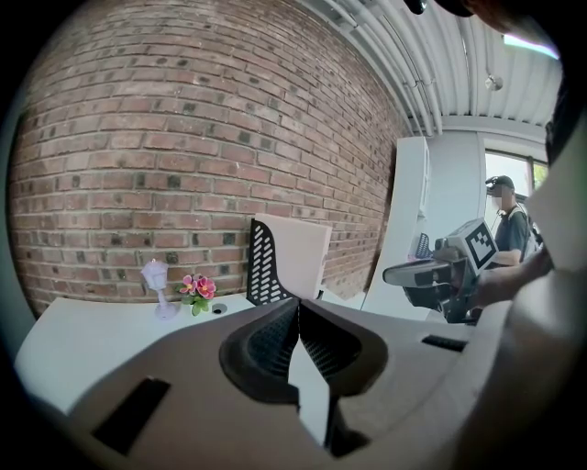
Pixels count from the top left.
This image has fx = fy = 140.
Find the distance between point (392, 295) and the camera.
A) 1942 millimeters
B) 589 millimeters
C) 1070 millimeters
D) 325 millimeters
C) 1070 millimeters
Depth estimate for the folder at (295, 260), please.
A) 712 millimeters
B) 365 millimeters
B) 365 millimeters
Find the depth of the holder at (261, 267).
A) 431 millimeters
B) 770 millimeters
A) 431 millimeters
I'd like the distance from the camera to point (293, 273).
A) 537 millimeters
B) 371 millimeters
B) 371 millimeters
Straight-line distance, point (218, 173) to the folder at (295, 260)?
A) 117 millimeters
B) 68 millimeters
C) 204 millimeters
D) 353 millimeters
D) 353 millimeters
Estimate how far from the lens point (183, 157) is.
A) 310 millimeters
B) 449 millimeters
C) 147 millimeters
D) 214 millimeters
A) 310 millimeters
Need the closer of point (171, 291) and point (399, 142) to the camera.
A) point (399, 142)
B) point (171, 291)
B) point (171, 291)
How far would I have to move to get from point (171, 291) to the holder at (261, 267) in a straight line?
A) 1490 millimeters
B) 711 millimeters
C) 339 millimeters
C) 339 millimeters
